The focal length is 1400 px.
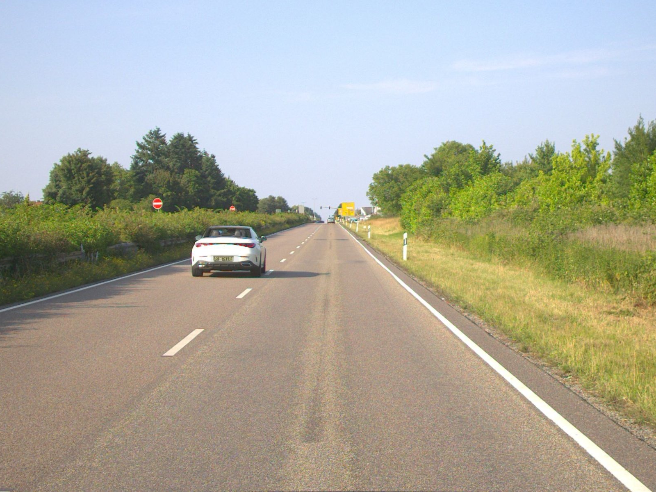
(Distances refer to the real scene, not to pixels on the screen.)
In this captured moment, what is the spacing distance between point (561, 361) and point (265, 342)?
13.6 feet

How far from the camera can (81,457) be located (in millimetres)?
9113

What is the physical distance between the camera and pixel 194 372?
14301 millimetres

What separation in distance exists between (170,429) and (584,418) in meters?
3.24

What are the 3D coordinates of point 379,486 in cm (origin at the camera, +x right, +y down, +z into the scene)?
(30, 140, 827)

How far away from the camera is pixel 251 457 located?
9228mm

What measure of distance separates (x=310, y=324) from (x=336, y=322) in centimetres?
41

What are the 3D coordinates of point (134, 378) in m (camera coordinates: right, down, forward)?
(-1.88, 1.28, 13.68)

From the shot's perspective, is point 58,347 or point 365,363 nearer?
point 365,363

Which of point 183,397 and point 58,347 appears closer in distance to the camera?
point 183,397

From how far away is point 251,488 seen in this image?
8151 mm

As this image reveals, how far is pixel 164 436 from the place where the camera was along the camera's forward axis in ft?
33.0

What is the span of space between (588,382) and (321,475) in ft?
19.5

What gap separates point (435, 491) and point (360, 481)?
0.53m

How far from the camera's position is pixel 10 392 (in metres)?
12.5

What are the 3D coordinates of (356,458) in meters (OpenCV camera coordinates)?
(0.18, 1.37, 9.13)

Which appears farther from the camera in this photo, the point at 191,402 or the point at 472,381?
the point at 472,381

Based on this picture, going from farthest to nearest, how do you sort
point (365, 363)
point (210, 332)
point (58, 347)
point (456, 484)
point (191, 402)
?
point (210, 332)
point (58, 347)
point (365, 363)
point (191, 402)
point (456, 484)

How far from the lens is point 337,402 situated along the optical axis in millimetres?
12043

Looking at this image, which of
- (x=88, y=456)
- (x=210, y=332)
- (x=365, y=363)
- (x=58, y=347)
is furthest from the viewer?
(x=210, y=332)

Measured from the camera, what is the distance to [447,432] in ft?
33.6

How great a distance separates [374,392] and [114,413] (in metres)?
2.53

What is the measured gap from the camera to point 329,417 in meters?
11.0
